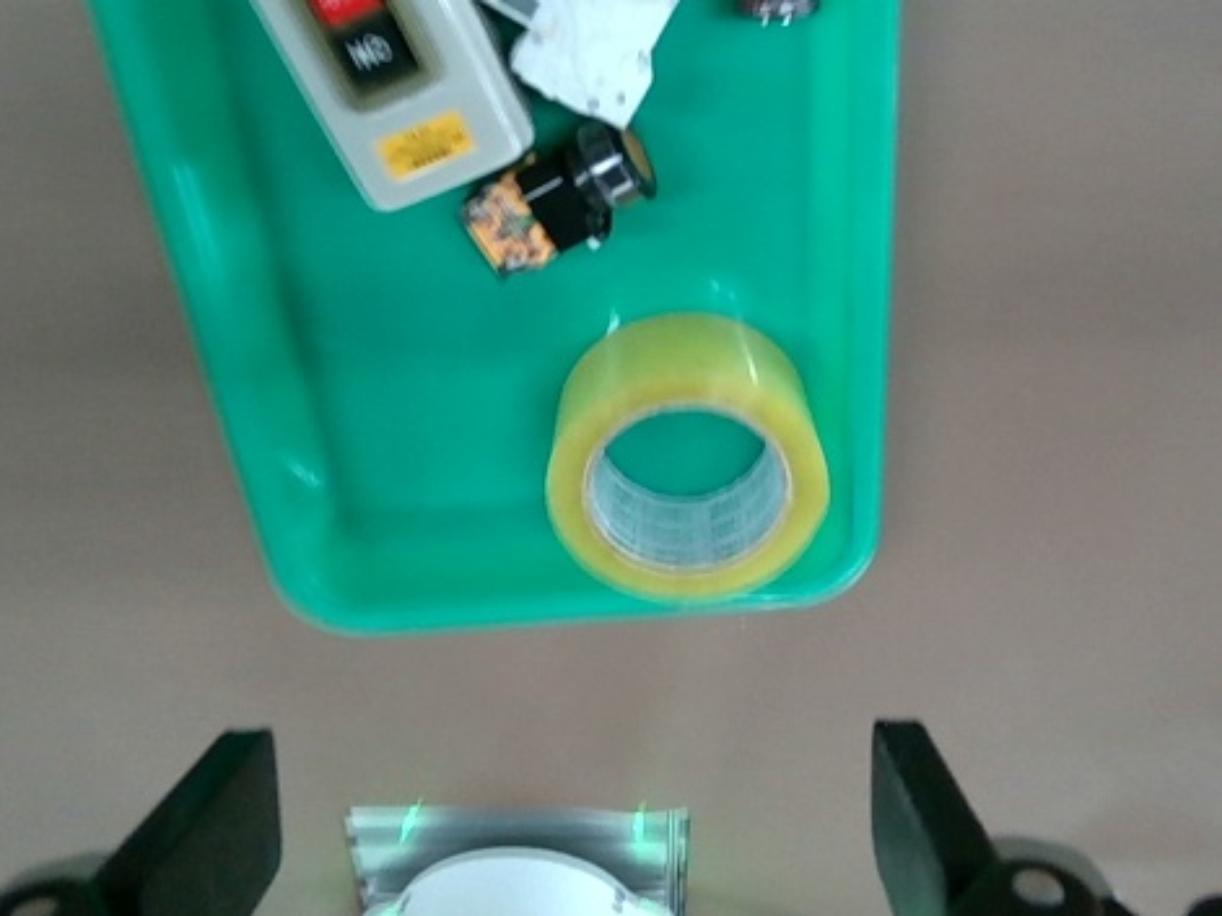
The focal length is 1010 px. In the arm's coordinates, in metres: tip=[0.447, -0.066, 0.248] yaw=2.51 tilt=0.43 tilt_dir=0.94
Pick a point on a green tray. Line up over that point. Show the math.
Green tray: pixel (385, 380)
Going straight down, the gripper lands at: (612, 211)
Gap right in the image ≈ -0.099 m
Gap up in the image ≈ -0.078 m
Image right, in the arm's axes = (cos(yaw), sin(yaw)) = (cos(2.51), sin(2.51)) = (-0.807, 0.590)
Image up, in the arm's axes = (-sin(yaw), cos(yaw)) = (-0.590, -0.807)
Move = gap right × image right + gap up × image up = -0.099 × (-0.807, 0.590) + (-0.078) × (-0.590, -0.807) = (0.126, 0.005) m
Goal = tip + move = (0.447, -0.066) + (0.126, 0.005) = (0.573, -0.061) m
Length of the move = √(0.126² + 0.005²) = 0.126 m
Lined up to begin with (within 0.02 m)? 0.126 ≥ 0.02, so no
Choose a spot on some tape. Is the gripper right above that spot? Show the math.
Tape: pixel (714, 546)
Going straight down, the gripper lands at: (612, 211)
Gap right in the image ≈ 0.039 m
Gap up in the image ≈ -0.141 m
Image right, in the arm's axes = (cos(yaw), sin(yaw)) = (cos(2.51), sin(2.51)) = (-0.807, 0.590)
Image up, in the arm's axes = (-sin(yaw), cos(yaw)) = (-0.590, -0.807)
Move = gap right × image right + gap up × image up = 0.039 × (-0.807, 0.590) + (-0.141) × (-0.590, -0.807) = (0.052, 0.137) m
Goal = tip + move = (0.447, -0.066) + (0.052, 0.137) = (0.499, 0.071) m
Length of the move = √(0.052² + 0.137²) = 0.147 m
Lined up (within 0.02 m)? 0.147 ≥ 0.02, so no
